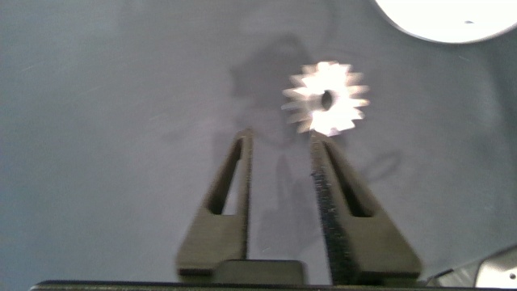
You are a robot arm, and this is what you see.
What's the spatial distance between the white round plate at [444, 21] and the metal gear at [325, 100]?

0.106 metres

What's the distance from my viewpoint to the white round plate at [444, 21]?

0.185 metres

